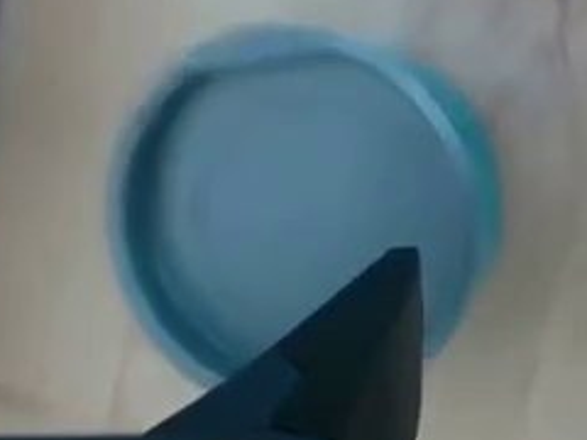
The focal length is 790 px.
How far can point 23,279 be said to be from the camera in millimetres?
197

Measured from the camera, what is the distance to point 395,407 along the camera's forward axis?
0.277 ft

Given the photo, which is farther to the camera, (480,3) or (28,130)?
(28,130)

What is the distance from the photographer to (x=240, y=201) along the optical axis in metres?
0.151

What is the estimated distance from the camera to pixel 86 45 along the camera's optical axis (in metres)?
0.185

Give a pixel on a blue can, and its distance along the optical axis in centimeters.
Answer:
[302,218], 14.9 centimeters

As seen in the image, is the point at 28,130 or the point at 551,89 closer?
the point at 551,89

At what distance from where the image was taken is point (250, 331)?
0.501 feet

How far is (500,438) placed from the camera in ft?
0.517

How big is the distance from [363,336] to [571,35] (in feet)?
0.301

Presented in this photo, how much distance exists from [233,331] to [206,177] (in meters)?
0.029

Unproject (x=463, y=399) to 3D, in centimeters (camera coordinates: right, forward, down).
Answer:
(3.4, 16.0, 3.6)

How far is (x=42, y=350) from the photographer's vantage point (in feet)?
0.648

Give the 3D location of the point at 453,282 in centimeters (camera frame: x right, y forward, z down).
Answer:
(3.0, 14.5, 1.2)

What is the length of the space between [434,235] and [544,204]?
0.024 meters

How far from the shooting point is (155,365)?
0.187 m

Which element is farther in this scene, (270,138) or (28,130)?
(28,130)

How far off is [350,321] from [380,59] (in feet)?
0.224
